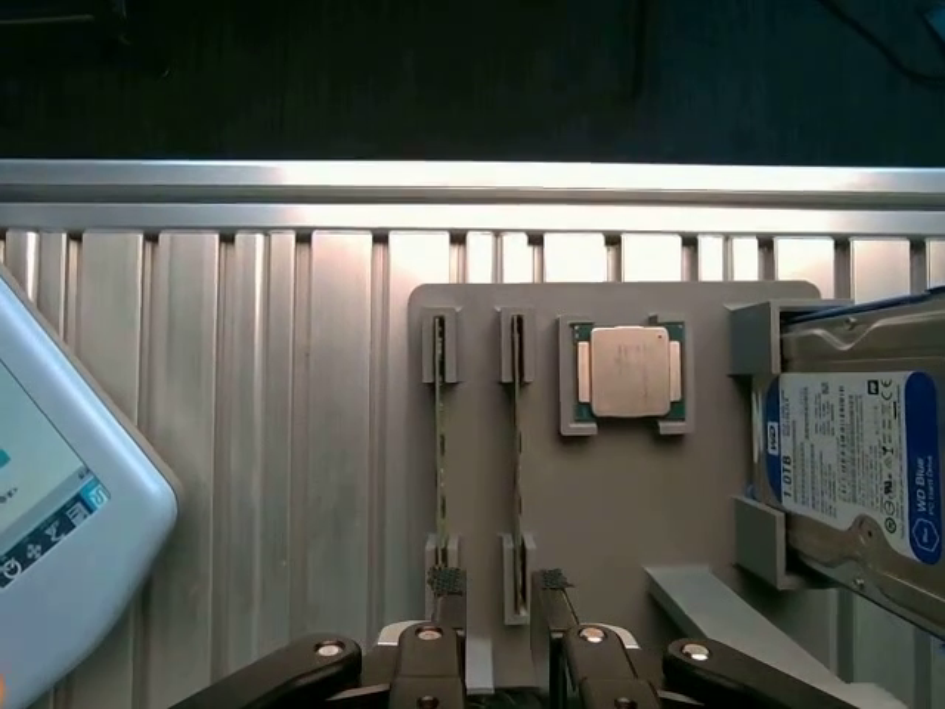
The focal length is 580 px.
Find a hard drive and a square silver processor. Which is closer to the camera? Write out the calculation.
Hard drive: pixel (848, 420), depth ≈ 21.1 cm
Square silver processor: pixel (631, 387), depth ≈ 27.5 cm
Comparison: 21.1 < 27.5
Closer to the camera: hard drive
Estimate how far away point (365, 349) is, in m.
0.299
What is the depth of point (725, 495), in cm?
28.8
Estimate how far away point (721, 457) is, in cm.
28.8
